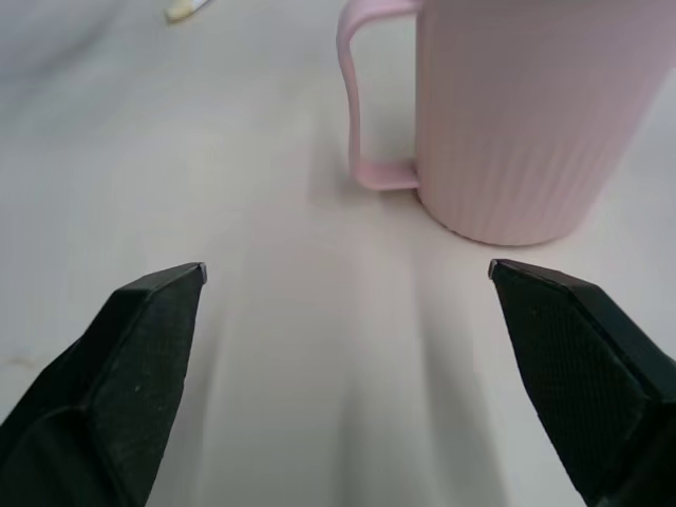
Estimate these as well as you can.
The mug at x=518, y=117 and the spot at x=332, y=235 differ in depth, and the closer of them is the mug at x=518, y=117.
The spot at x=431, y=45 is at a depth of 12.0 cm.
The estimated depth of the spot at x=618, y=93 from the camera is 11.0 cm.
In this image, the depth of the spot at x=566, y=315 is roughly 7.2 cm.
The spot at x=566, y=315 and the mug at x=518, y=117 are 6.9 cm apart.
